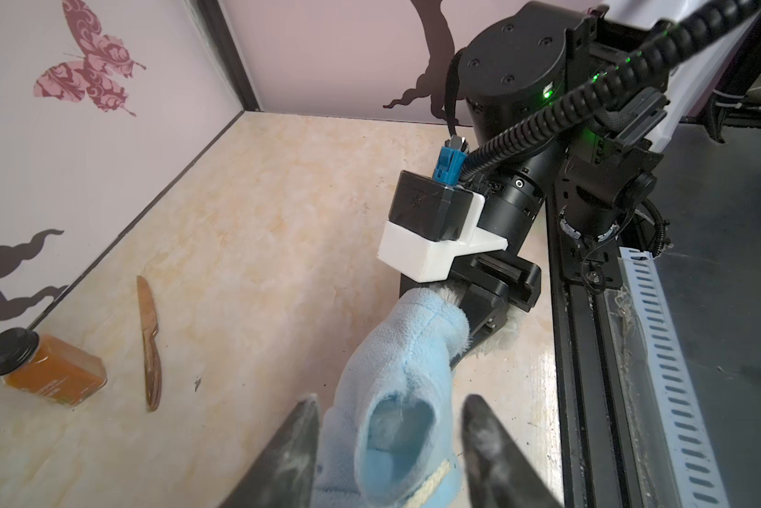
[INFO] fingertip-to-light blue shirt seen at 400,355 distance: 0.06 m
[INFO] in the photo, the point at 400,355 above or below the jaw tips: above
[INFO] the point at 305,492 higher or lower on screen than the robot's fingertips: lower
